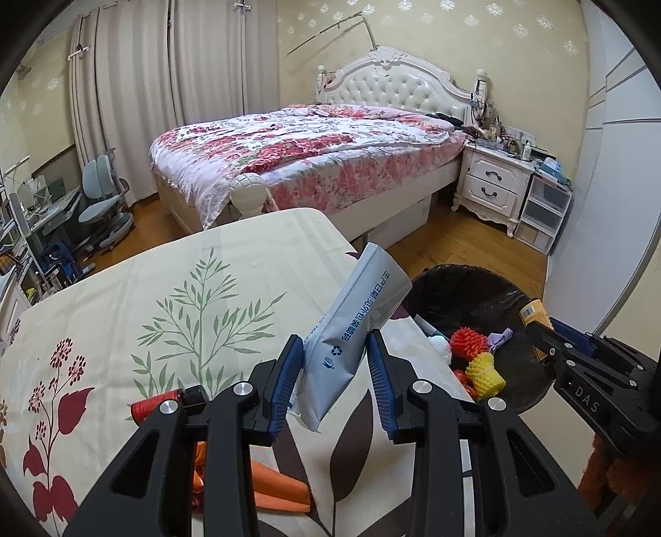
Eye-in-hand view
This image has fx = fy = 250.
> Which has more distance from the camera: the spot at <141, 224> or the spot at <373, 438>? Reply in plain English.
Checking the spot at <373, 438> against the spot at <141, 224>, the farther from the camera turns out to be the spot at <141, 224>.
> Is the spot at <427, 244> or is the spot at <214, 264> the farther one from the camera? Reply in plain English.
Between the spot at <427, 244> and the spot at <214, 264>, the more distant from the lens is the spot at <427, 244>.
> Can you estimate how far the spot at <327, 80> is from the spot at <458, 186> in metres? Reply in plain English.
The spot at <458, 186> and the spot at <327, 80> sit about 2.02m from each other.
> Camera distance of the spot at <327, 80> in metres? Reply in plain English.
From the lens, the spot at <327, 80> is about 2.31m away.
